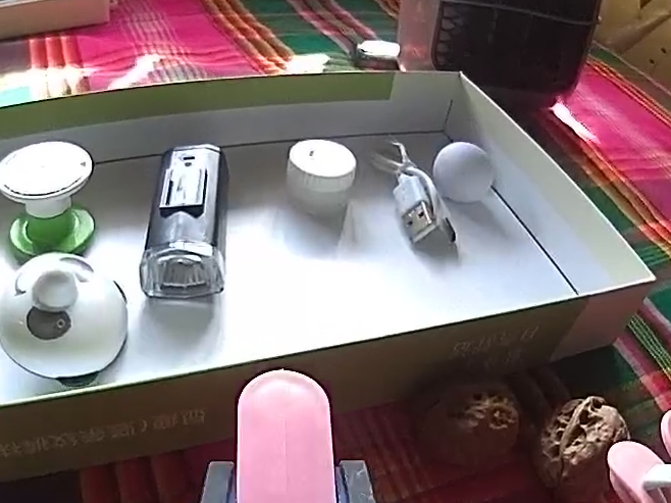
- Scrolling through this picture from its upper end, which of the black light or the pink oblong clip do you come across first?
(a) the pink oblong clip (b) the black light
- (b) the black light
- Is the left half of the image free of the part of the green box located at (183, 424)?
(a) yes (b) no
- (b) no
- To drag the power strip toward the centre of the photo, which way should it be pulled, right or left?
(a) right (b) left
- (a) right
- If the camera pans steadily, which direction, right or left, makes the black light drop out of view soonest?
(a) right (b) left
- (a) right
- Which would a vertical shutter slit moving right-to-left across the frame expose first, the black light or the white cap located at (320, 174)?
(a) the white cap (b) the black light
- (a) the white cap
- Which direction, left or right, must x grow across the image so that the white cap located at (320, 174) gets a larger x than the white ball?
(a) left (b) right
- (a) left
